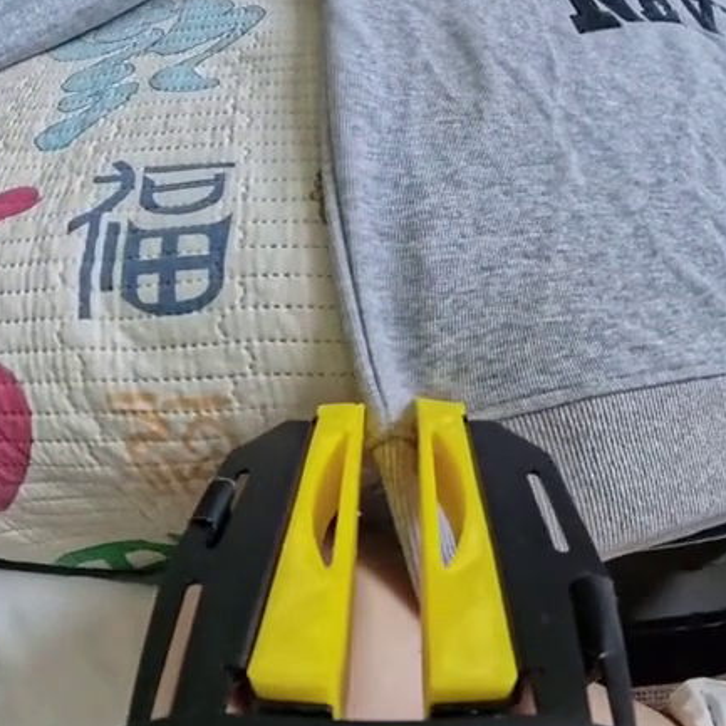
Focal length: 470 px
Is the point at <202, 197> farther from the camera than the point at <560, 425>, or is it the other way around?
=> the point at <202, 197>
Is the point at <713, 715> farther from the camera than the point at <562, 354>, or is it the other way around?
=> the point at <713, 715>
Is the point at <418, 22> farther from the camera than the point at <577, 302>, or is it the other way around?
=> the point at <418, 22>
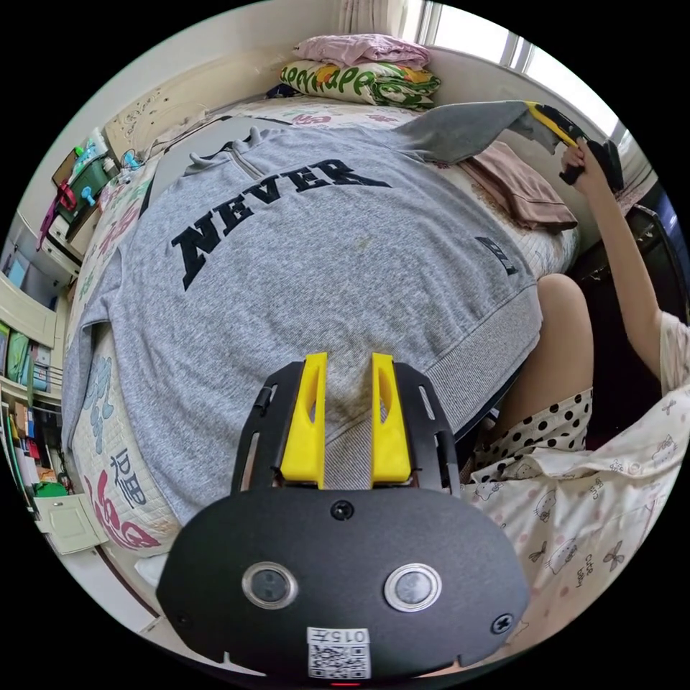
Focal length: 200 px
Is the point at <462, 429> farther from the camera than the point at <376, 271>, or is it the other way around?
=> the point at <376, 271>
